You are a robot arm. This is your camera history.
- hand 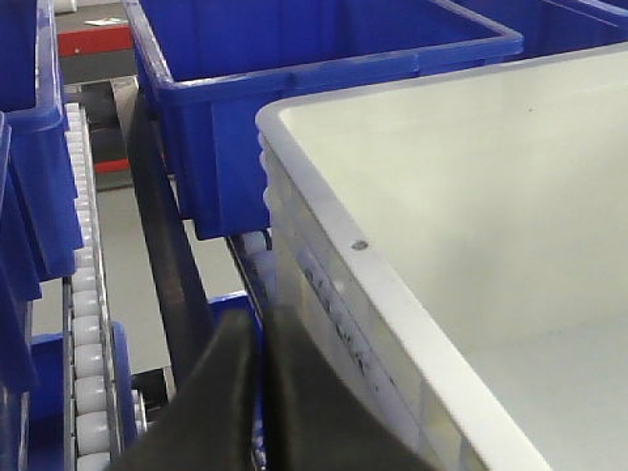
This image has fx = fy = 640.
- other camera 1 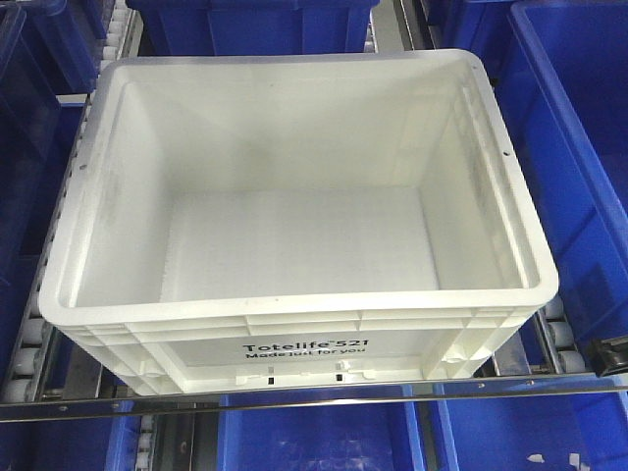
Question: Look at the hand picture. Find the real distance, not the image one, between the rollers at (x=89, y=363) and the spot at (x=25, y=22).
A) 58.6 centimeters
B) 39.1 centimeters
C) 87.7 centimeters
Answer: A)

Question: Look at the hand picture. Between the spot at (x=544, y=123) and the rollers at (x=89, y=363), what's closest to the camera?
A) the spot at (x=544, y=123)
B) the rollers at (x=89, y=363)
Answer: A)

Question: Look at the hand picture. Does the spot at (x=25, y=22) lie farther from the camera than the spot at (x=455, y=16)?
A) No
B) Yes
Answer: B)

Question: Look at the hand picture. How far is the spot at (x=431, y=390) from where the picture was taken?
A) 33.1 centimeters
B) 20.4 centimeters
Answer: B)

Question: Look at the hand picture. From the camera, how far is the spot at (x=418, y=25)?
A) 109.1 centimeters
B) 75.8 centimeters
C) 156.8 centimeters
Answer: B)

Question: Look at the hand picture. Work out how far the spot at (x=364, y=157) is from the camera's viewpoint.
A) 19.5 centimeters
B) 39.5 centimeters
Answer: B)

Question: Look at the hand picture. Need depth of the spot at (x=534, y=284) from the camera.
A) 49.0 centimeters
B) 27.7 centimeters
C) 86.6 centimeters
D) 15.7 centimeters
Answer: A)

